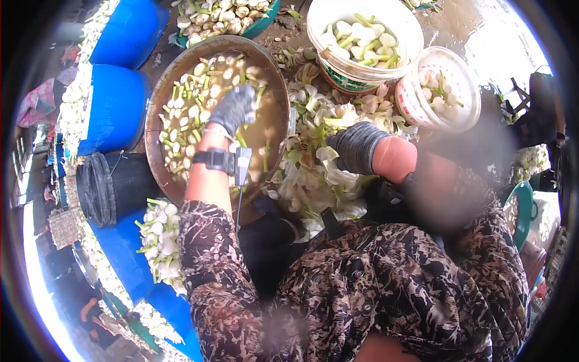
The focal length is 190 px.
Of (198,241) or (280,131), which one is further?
(280,131)

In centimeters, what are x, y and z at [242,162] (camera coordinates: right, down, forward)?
(-8.3, -3.8, 31.0)

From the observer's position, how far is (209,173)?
10.76 inches

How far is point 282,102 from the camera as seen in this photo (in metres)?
0.517

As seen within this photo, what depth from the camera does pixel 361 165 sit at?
0.896ft

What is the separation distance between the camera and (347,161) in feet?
0.970

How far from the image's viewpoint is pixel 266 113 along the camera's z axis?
532 millimetres

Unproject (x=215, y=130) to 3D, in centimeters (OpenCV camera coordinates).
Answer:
(-12.2, -8.7, 27.5)

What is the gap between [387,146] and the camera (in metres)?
0.240

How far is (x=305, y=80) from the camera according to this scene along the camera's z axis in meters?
0.601

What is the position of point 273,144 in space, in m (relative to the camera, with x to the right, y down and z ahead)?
(-0.052, -0.121, 0.549)

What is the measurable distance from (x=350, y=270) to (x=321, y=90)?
0.609m

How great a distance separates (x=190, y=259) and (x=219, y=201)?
0.362 feet

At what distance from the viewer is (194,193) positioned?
0.865ft

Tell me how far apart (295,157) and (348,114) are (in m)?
0.219

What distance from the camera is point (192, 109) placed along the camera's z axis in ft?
1.905

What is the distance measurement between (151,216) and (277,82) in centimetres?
72.9

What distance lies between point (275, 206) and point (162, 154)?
0.541 metres

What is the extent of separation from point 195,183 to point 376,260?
0.283 meters
